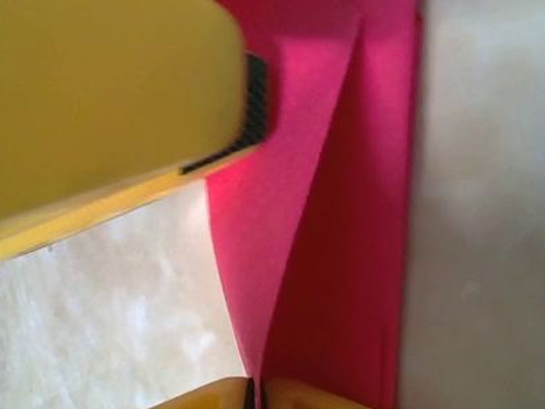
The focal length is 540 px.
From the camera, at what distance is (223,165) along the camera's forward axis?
8.9 cm

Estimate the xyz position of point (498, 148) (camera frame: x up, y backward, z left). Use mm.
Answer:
(7, -65, -27)

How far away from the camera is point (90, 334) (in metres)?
0.17

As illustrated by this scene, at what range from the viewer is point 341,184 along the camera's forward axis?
0.261 feet

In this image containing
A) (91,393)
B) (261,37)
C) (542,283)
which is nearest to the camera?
(542,283)

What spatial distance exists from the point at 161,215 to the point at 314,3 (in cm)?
6.9

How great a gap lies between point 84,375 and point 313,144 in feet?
0.46

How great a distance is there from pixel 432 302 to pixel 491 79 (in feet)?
0.10

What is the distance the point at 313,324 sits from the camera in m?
0.09

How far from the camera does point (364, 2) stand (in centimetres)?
7.3

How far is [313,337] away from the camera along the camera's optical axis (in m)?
0.09

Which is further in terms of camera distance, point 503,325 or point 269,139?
point 269,139

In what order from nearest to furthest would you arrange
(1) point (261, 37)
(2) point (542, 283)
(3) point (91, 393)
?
(2) point (542, 283)
(1) point (261, 37)
(3) point (91, 393)

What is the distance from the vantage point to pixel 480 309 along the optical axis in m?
0.07

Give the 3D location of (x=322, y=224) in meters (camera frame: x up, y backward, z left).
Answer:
(-0.003, -0.083, -0.008)

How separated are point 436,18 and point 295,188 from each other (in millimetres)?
32

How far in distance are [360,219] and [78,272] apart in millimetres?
126

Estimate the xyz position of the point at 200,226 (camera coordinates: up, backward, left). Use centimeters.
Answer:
(-0.5, -11.7, 1.6)

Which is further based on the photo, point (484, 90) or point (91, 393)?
point (91, 393)

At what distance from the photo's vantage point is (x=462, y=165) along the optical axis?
0.226 feet

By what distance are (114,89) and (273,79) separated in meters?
0.04

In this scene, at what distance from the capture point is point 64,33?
0.04m

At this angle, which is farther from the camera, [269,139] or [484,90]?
[269,139]
